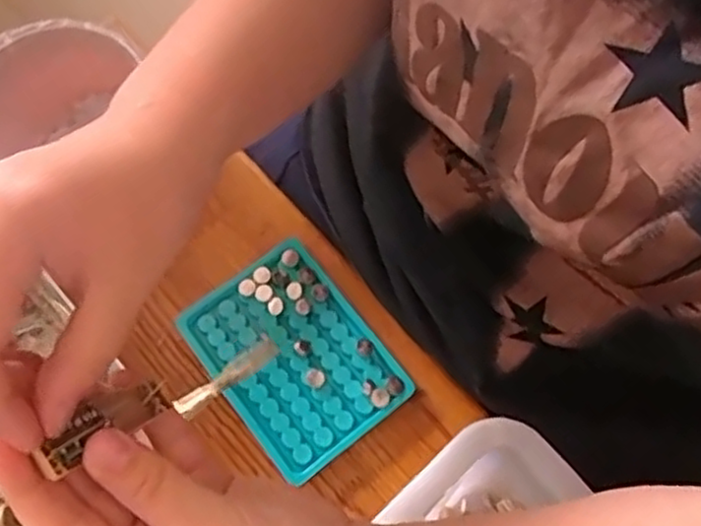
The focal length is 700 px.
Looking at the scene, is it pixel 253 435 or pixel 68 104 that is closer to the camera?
pixel 253 435

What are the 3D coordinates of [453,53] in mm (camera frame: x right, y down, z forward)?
(43, -88, 294)

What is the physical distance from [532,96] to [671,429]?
214 millimetres

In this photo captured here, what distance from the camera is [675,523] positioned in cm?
28.5

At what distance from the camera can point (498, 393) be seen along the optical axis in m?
0.39

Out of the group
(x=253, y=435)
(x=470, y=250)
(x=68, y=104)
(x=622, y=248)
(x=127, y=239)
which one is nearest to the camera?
(x=127, y=239)

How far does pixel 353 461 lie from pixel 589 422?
0.15m

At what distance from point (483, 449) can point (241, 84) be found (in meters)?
0.20

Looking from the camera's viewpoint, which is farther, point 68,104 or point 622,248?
point 68,104

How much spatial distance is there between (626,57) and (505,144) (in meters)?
0.07

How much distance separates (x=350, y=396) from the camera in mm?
439

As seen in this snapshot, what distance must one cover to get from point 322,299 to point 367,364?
0.05 meters

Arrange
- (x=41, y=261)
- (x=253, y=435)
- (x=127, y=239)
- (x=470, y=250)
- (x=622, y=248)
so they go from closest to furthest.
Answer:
(x=41, y=261)
(x=127, y=239)
(x=622, y=248)
(x=470, y=250)
(x=253, y=435)

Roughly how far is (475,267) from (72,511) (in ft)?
0.75

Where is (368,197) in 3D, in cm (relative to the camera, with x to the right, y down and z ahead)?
(1.1, -4.0, 42.9)

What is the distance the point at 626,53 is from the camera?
0.24 metres

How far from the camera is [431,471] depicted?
1.110 feet

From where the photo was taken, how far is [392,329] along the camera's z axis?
46.9 centimetres

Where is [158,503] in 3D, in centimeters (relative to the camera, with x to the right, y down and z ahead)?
(-6.6, 8.3, 24.5)

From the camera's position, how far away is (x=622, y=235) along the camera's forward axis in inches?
10.63

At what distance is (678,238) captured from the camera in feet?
0.82

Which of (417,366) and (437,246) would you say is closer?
(437,246)

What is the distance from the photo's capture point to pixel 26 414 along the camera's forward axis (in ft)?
0.76
